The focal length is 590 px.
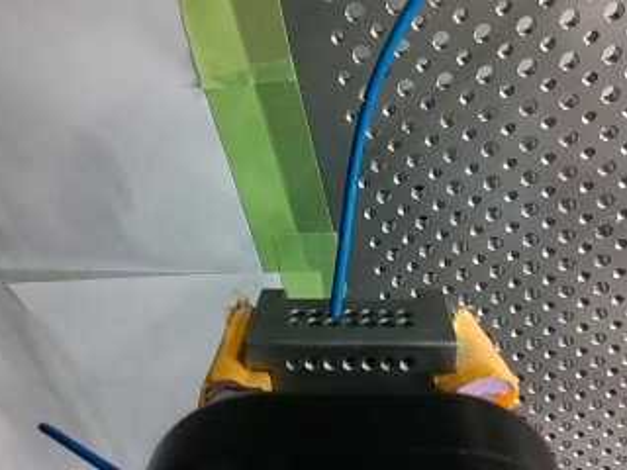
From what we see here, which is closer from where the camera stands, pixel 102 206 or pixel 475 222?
pixel 475 222

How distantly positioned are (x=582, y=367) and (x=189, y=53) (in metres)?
0.313

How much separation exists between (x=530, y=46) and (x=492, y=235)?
10.8 cm

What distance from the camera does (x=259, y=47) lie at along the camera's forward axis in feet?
1.002

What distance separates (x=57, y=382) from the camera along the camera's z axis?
0.477 m

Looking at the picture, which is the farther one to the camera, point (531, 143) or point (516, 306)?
point (516, 306)

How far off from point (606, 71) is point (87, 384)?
0.422 meters

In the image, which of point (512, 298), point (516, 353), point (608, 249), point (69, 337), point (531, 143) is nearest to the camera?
point (531, 143)

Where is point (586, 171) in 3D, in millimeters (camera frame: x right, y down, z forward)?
(148, -35, 316)

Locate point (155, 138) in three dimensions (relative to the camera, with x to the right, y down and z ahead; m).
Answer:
(-0.089, -0.055, 0.340)

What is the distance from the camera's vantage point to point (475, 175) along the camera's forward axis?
0.325 metres

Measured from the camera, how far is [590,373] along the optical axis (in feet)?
1.268

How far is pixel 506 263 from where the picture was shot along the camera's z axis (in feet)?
1.152

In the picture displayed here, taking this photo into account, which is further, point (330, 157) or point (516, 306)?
point (516, 306)

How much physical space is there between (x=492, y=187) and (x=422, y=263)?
6.3cm

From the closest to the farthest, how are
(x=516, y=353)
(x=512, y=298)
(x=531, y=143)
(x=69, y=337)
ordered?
(x=531, y=143) → (x=512, y=298) → (x=516, y=353) → (x=69, y=337)

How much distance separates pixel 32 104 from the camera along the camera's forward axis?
1.122 ft

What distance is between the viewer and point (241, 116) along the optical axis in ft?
1.068

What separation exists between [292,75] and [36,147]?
162 millimetres

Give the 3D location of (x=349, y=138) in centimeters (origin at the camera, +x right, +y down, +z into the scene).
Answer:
(2.0, -5.3, 32.3)

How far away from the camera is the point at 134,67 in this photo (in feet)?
1.052

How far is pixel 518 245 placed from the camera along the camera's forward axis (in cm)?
34.4

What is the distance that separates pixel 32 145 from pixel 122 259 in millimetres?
87
